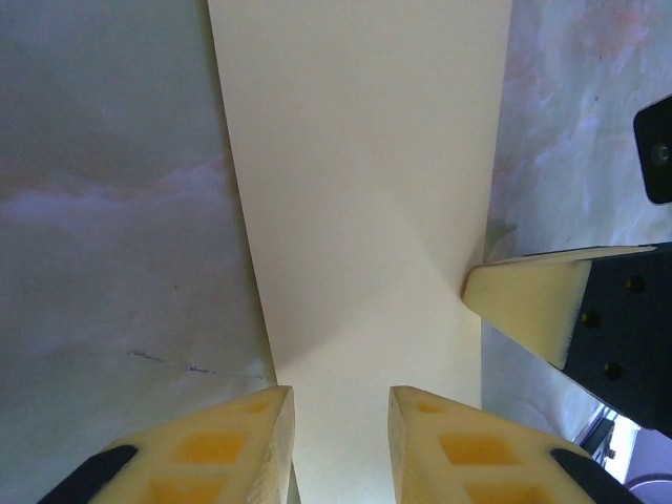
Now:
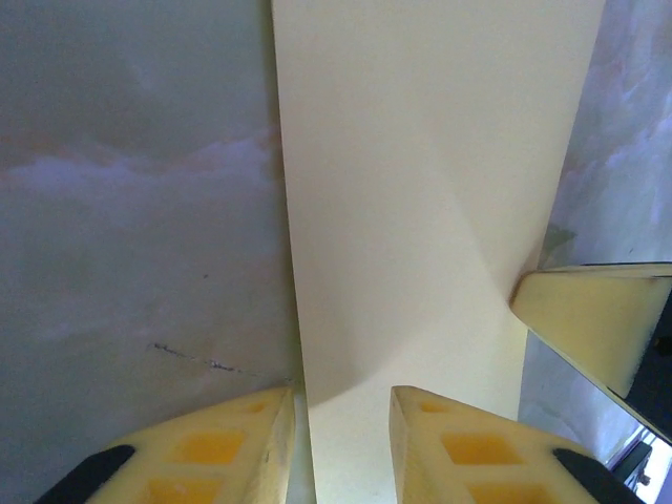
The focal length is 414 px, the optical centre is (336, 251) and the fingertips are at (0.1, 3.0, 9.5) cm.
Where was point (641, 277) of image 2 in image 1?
[565, 262]
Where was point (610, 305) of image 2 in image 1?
[543, 286]
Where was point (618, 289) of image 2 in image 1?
[548, 275]
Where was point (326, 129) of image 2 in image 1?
[273, 150]
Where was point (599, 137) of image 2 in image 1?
[524, 140]
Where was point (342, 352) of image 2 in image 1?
[309, 350]
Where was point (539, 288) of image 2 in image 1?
[485, 280]
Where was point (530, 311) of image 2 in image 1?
[480, 302]
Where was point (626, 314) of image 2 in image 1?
[556, 293]
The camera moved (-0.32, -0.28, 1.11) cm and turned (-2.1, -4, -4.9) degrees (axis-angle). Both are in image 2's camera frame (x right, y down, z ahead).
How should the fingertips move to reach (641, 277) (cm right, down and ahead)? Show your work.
In image 1: (565, 262)
Lens distortion: small
Corrected for the turn = (565, 262) rotated by (2.1, 4, 4.9) degrees = (603, 269)
Disparity in x = 603 - 641 = -38 px
Pixels from centre = 603 - 336 = 267 px
Depth = (focal length × move right - pixels from centre × move ahead) / disparity = (414 × (-0.32) - 267 × 1.11) / (-38) = (-132.48 - 296.37) / (-38) = -428.85 / (-38) = 11.3 cm
Right of the camera = (x - centre x) × depth / focal length = (641 - 336) × 11.3 / 414 = 8.3 cm
Down from the camera = (y - centre y) × depth / focal length = (277 - 251) × 11.3 / 414 = 0.7 cm
From the fingertips = (right, down, depth) - fingertips = (8.3, 0.7, 11.3) - (0.1, 3.0, 9.5) = (8.2, -2.3, 1.8) cm
Between the fingers? no
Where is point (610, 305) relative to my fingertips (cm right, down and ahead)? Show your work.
In image 1: (543, 286)
Lens distortion: small
Corrected for the turn = (543, 286) rotated by (2.1, 4, 4.9) degrees = (576, 291)
Disparity in x = 576 - 610 = -34 px
Pixels from centre = 576 - 336 = 240 px
Depth = (focal length × move right - pixels from centre × move ahead) / disparity = (414 × (-0.32) - 240 × 1.11) / (-34) = (-132.48 - 266.4) / (-34) = -398.88 / (-34) = 11.7 cm
Right of the camera ≈ 7.9 cm
Down from the camera ≈ 1.5 cm
From the fingertips = (right, down, depth) - fingertips = (7.9, 1.5, 11.7) - (0.1, 3.0, 9.5) = (7.8, -1.5, 2.2) cm
Between the fingers? no
